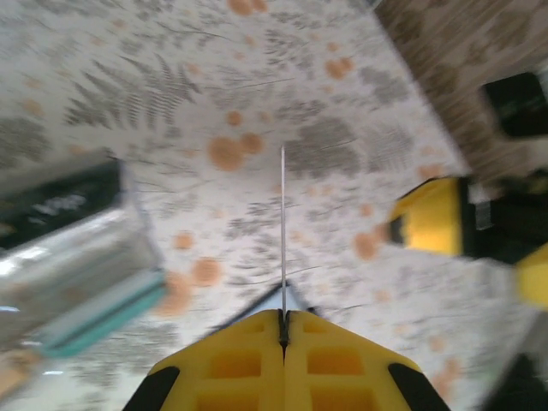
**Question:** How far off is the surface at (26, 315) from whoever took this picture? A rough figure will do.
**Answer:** 26 centimeters

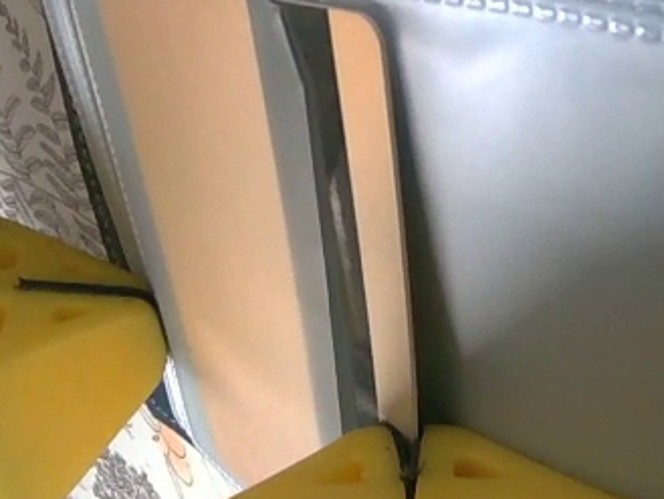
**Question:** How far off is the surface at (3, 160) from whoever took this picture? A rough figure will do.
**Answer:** 20 centimeters

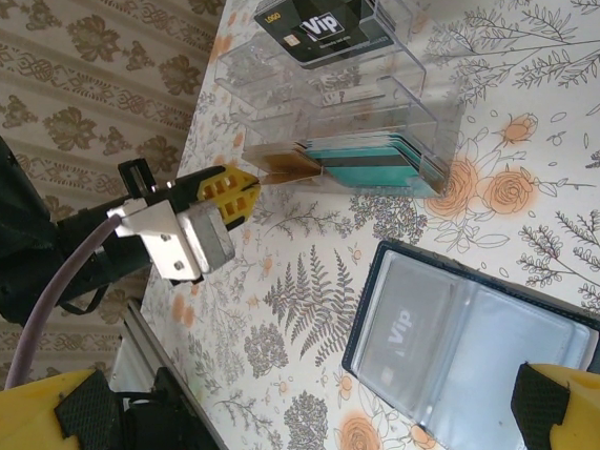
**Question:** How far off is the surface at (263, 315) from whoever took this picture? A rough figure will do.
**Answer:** 42 centimeters

